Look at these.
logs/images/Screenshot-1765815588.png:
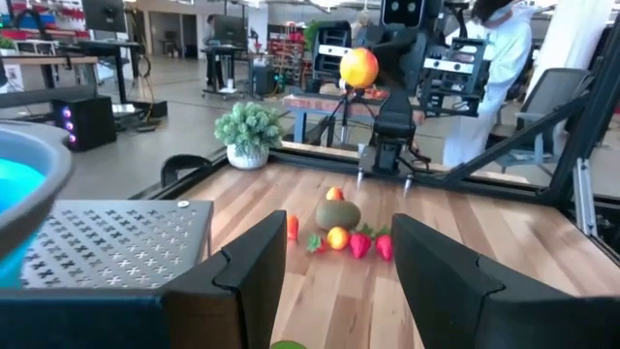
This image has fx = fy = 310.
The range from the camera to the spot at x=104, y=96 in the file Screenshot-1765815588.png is 338.6 cm.
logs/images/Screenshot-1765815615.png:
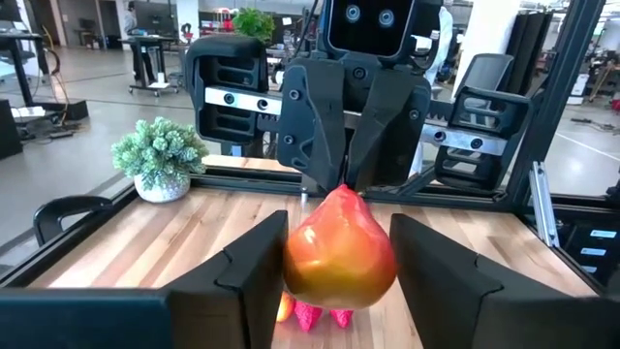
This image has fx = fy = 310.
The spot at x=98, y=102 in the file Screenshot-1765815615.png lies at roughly 485.5 cm from the camera.
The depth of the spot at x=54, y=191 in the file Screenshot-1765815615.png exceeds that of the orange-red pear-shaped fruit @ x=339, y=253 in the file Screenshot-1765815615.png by 229.1 cm.
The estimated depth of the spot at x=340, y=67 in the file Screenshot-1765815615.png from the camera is 17.1 cm.
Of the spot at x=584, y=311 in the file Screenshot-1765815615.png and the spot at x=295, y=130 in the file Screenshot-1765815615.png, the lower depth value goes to the spot at x=584, y=311 in the file Screenshot-1765815615.png.
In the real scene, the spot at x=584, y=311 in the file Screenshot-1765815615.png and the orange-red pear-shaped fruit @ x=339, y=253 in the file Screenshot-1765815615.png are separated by 5.3 cm, point to point.
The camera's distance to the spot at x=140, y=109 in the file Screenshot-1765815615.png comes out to 467.7 cm.
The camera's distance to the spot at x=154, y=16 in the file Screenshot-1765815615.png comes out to 488.4 cm.
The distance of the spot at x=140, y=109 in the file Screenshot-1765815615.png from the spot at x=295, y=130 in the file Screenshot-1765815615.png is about 527.3 cm.
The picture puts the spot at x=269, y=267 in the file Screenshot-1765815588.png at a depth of 7.9 cm.
